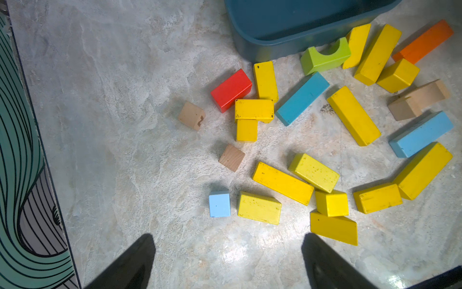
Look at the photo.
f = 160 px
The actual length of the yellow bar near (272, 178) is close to 9.0 cm.
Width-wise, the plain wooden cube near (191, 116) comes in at 3.3 cm.
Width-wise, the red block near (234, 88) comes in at 3.1 cm.
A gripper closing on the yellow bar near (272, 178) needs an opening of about 2.8 cm.
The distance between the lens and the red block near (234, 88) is 23.9 cm.
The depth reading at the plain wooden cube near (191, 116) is 23.7 cm.
